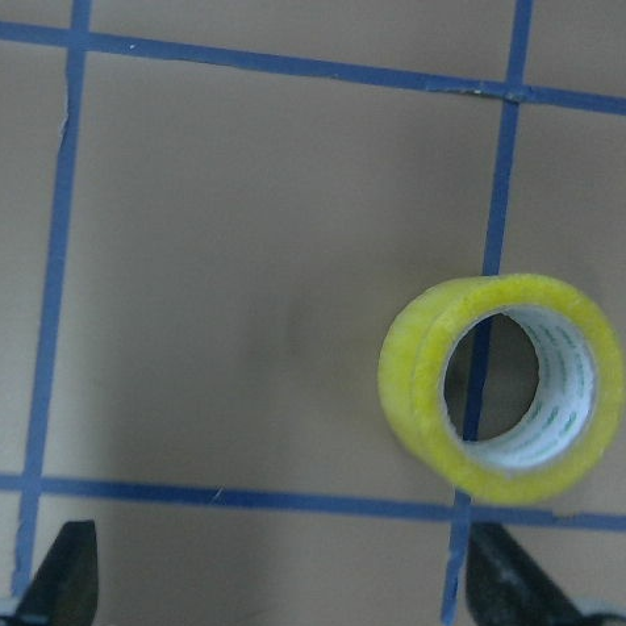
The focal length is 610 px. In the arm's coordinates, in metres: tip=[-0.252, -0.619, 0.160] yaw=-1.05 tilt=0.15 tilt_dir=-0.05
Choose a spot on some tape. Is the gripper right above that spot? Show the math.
Tape: at (525, 466)
Spot straight below the gripper: (228, 426)
Gap right in the picture ~ 0.147 m
Gap up in the picture ~ -0.019 m
Picture right, in the arm's axes = (cos(yaw), sin(yaw)) = (cos(-1.05), sin(-1.05)) = (0.498, -0.867)
Picture up, in the arm's axes = (-sin(yaw), cos(yaw)) = (0.867, 0.498)
Move = gap right * picture right + gap up * picture up = 0.147 * (0.498, -0.867) + (-0.019) * (0.867, 0.498) = (0.057, -0.137) m
New position = tip + move = (-0.252, -0.619) + (0.057, -0.137) = (-0.195, -0.756) m
Distance to move = sqrt(0.057**2 + (-0.137)**2) = 0.148 m
Lined up (within 0.02 m)? 0.148 >= 0.02, so no
